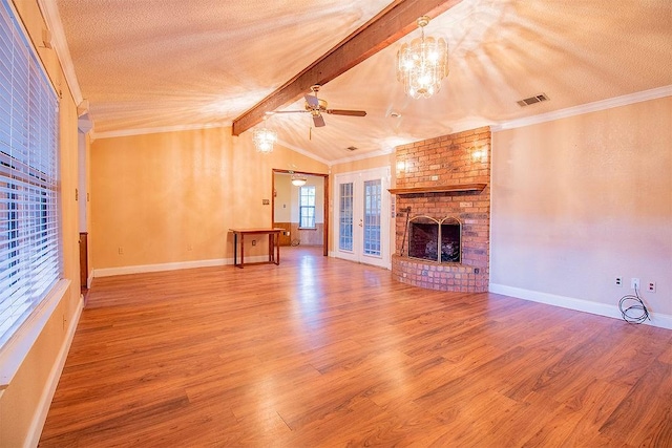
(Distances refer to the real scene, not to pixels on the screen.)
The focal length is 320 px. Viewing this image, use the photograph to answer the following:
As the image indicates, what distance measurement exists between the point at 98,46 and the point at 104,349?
2.43 meters

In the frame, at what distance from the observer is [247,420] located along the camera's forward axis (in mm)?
1809

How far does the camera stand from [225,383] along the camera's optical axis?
219 centimetres

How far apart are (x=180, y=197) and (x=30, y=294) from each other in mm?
4822

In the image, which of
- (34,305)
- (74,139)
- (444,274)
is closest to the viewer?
(34,305)

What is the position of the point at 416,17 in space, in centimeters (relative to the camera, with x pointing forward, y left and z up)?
(240, -60, 154)

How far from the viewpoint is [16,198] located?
1744mm

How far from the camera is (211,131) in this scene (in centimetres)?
655

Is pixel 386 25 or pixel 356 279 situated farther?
pixel 356 279

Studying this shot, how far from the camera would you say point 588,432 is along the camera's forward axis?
1751 mm

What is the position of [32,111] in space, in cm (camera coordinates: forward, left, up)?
(181, 171, 63)

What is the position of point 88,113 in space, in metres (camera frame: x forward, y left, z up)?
(4.09, 3.15, 1.40)

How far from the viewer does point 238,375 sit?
90.5 inches

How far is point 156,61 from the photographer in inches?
114

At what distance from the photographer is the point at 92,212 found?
5.45m

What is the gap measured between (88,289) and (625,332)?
656cm

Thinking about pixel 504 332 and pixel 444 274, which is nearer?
pixel 504 332

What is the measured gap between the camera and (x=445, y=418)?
1845 mm

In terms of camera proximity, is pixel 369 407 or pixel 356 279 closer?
pixel 369 407

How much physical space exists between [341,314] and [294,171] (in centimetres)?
471

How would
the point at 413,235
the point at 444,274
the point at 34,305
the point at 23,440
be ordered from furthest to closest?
the point at 413,235
the point at 444,274
the point at 34,305
the point at 23,440

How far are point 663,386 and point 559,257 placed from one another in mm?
2099

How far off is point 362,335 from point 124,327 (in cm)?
234
